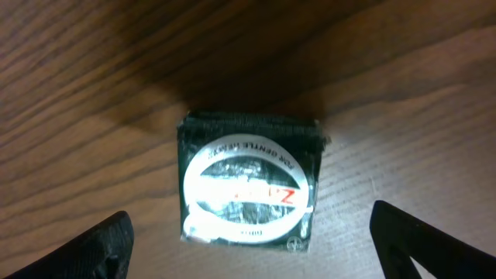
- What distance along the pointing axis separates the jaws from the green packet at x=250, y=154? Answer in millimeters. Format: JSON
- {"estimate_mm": 23}
